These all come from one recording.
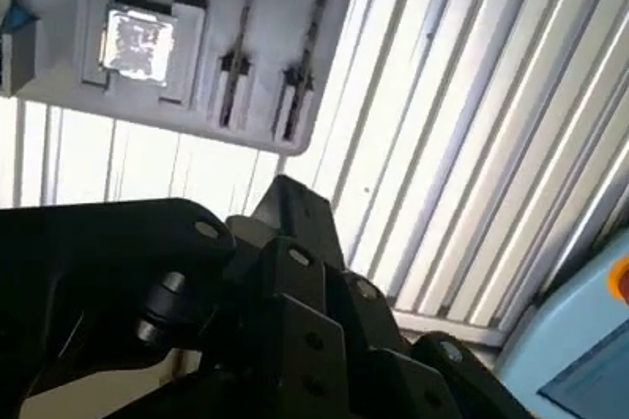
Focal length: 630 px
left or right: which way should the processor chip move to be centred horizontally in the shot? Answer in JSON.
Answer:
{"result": "right"}
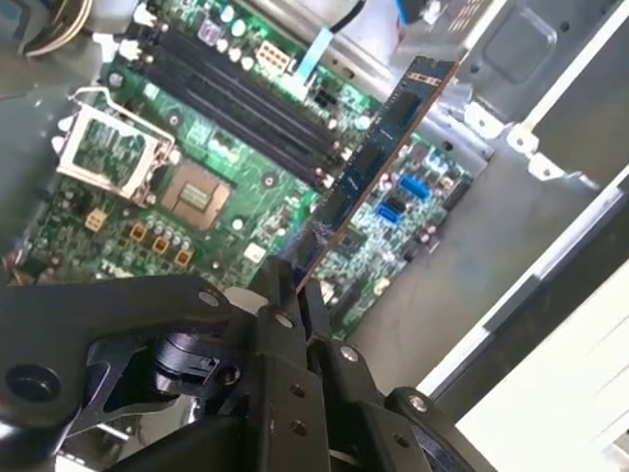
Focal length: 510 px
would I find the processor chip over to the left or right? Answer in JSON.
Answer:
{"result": "left"}
